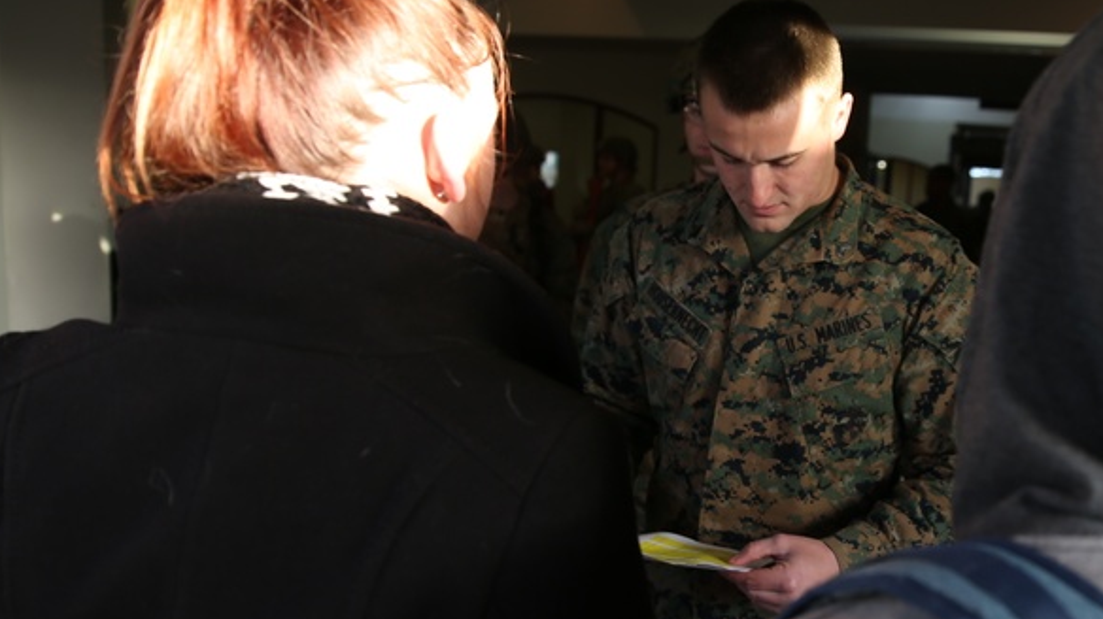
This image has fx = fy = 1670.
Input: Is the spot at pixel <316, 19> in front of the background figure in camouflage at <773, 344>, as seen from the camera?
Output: Yes.
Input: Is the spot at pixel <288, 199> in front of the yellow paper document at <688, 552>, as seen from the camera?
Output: Yes.
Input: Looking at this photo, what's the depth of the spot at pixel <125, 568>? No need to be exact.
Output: 121 centimetres.
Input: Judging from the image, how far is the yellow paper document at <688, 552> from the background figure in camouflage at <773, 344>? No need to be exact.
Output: 41 centimetres.
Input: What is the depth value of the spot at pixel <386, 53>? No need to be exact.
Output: 127 centimetres.
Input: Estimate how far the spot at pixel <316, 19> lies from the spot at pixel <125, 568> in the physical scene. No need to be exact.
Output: 43 centimetres.
